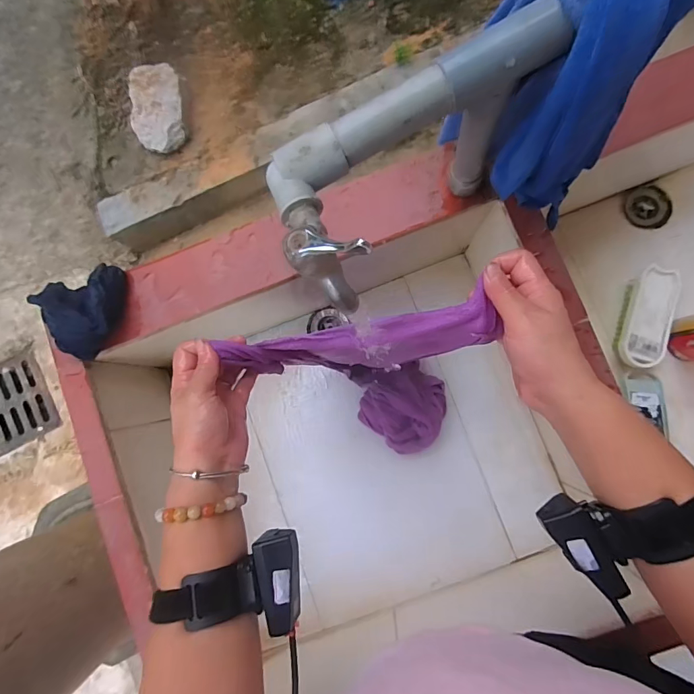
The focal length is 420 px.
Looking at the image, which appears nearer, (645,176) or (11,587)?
(645,176)

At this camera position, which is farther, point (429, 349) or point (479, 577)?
point (479, 577)

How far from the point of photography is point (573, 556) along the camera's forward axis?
11.91 inches

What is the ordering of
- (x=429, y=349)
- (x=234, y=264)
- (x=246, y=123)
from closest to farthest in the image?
(x=429, y=349), (x=234, y=264), (x=246, y=123)

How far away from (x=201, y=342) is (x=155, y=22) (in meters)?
1.689

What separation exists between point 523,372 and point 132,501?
0.449m

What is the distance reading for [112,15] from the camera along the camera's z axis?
58.80 inches

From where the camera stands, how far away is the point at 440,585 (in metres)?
0.604

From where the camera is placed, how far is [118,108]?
1424 mm

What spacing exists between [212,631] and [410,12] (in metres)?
1.729

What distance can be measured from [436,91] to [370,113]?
0.046 m

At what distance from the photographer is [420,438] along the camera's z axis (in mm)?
582

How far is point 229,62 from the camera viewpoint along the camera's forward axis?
1415 mm

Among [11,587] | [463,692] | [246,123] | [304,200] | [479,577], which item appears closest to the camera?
[463,692]

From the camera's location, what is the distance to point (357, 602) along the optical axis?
0.607 m

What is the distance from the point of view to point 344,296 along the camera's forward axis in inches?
10.87

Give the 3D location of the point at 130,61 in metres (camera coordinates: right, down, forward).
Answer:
(-0.764, -1.007, 1.471)

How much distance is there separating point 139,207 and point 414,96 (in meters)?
1.382

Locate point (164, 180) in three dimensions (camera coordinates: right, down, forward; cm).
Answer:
(-60.8, -55.2, 138.5)

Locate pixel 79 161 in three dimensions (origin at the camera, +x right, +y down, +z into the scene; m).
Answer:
(-0.985, -0.683, 1.534)

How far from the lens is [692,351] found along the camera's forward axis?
1.874ft

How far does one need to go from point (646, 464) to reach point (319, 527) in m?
0.468

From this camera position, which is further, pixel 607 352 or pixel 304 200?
pixel 607 352
